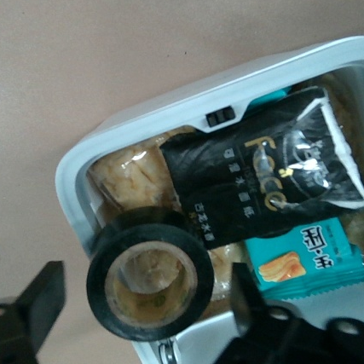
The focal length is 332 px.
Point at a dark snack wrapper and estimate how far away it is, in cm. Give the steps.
Position in the image: (268, 176)
Edges: (182, 204), (347, 144)
Apparent size = sqrt((347 - 182)**2 + (204 - 144)**2) = 176 px
Physical size ~ 7.2 cm
Distance = focal length * physical size / apparent size = 332 * 7.2 / 176 = 13.6 cm
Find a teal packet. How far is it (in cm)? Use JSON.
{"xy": [306, 262], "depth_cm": 16.4}
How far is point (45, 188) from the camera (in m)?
0.256
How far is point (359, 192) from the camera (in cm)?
13.9
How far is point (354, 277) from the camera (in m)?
0.166
